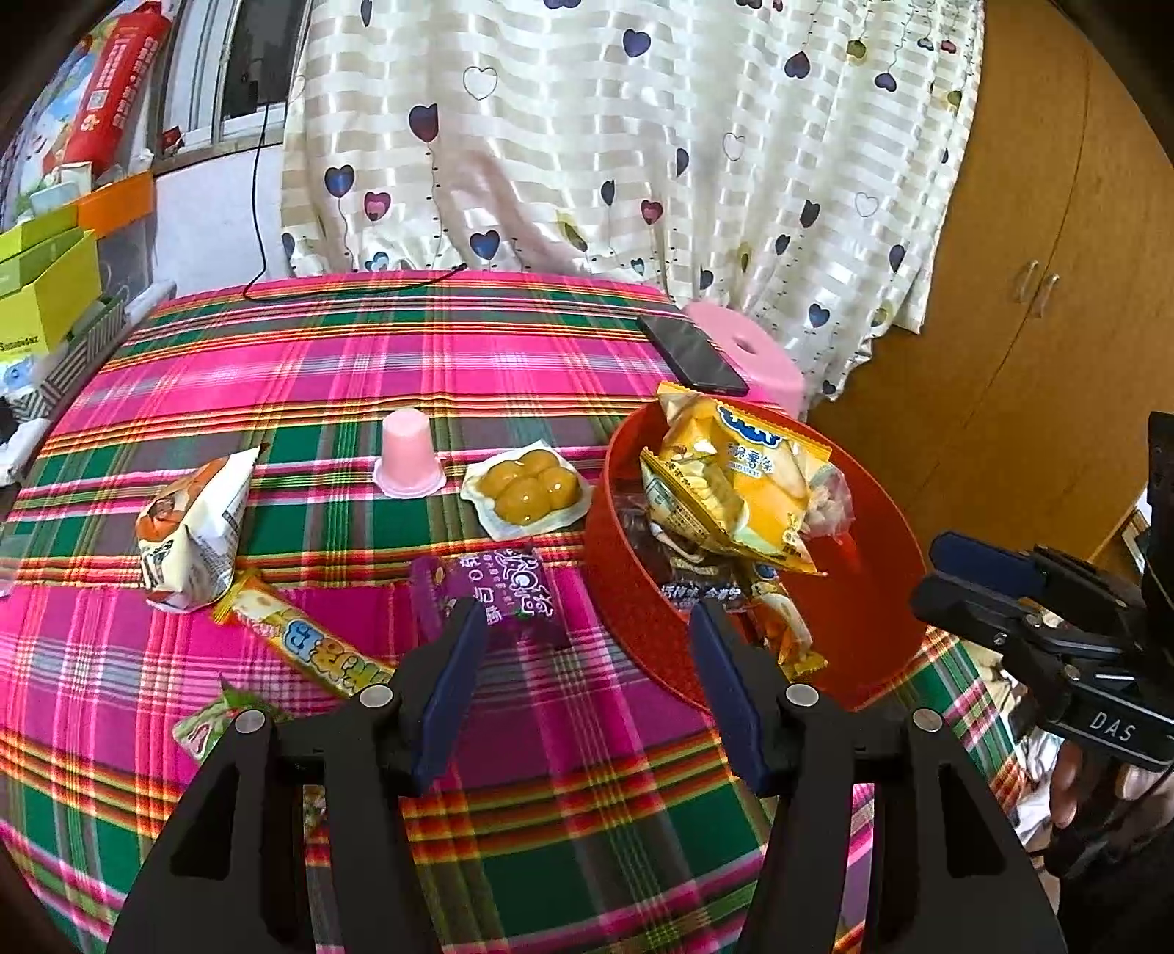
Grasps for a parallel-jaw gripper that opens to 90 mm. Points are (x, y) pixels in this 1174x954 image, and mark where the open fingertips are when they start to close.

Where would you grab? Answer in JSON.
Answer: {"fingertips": [[363, 469], [453, 462]]}

